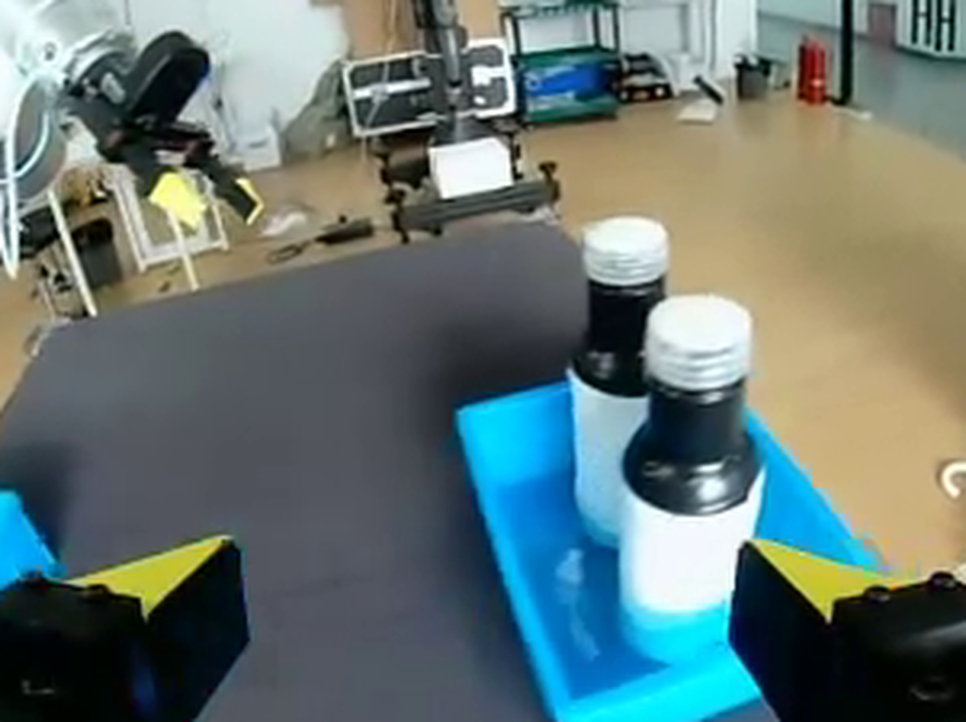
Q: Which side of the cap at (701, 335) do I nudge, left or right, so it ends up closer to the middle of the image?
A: right
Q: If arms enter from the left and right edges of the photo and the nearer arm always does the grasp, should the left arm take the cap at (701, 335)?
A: no
